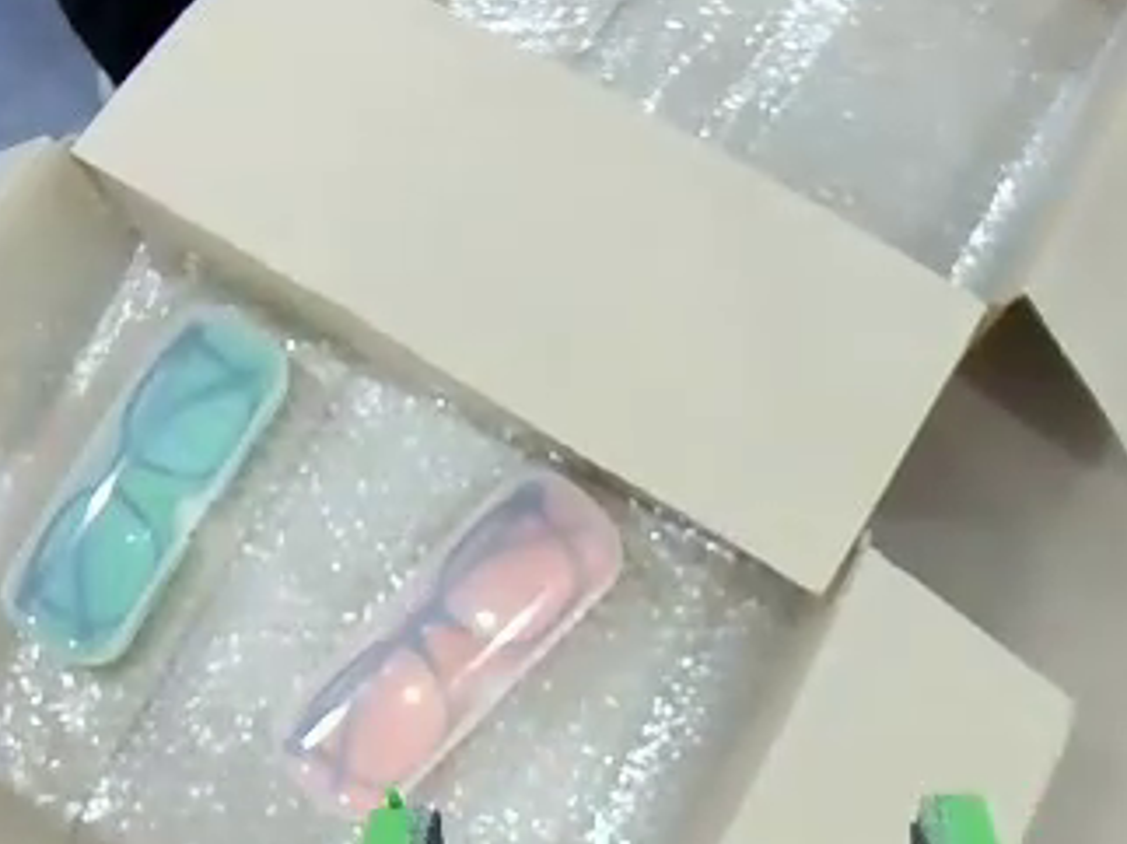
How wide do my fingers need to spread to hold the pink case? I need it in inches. 2.3 inches
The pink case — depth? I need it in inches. Roughly 21.0 inches from the viewpoint.
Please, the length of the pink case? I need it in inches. Best guess, 6.7 inches.
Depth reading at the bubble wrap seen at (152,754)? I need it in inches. Its depth is about 20.1 inches.
